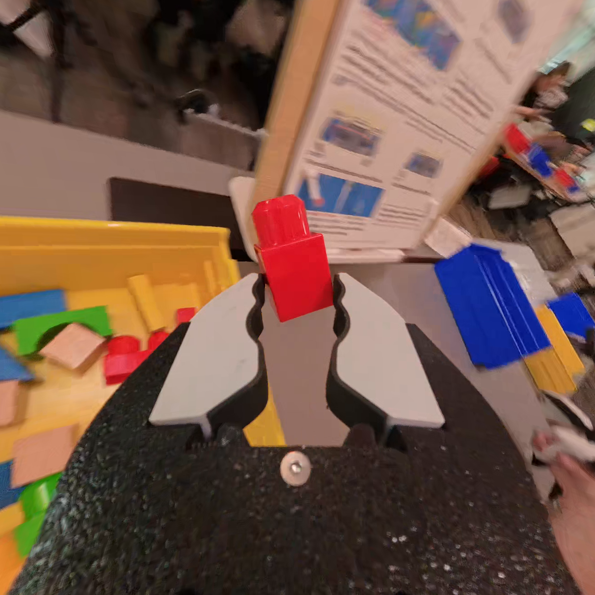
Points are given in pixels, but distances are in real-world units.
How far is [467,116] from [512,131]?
11.223 feet

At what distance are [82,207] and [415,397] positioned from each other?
372 millimetres

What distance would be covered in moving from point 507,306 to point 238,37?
2.59 m

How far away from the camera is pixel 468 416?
62 mm

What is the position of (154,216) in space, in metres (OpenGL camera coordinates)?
(-0.184, 0.105, -0.322)

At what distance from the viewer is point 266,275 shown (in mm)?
123

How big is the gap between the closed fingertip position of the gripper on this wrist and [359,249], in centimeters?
23.1

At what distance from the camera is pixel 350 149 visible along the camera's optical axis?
0.788 feet

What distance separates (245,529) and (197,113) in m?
1.78

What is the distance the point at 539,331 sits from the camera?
641mm

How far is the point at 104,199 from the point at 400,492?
0.39 meters

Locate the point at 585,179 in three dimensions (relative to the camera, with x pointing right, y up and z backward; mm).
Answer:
(5201, 2133, -4503)

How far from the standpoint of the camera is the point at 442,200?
0.38 m

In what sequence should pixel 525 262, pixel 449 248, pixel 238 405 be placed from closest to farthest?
pixel 238 405
pixel 449 248
pixel 525 262

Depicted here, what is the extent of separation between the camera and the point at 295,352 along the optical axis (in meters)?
0.36

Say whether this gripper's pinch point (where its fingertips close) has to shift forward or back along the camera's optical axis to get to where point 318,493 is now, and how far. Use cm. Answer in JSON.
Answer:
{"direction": "back", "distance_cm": 9.7}

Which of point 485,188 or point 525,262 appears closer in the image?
point 525,262

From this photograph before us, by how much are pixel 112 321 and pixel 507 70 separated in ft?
1.64

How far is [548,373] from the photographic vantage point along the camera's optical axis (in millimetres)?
873

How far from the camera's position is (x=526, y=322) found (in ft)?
2.17

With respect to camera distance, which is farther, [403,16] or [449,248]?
[449,248]

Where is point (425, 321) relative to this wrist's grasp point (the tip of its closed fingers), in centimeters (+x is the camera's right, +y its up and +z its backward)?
(28.8, -6.6, -41.8)

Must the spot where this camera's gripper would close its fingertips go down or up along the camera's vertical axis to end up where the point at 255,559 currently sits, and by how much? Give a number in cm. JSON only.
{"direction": "down", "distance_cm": 5.2}

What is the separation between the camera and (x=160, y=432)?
59 millimetres

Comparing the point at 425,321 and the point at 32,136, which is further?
the point at 425,321

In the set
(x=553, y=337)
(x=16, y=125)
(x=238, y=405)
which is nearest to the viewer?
(x=238, y=405)

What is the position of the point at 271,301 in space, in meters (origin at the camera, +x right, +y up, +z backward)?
(-0.015, -0.003, -0.140)
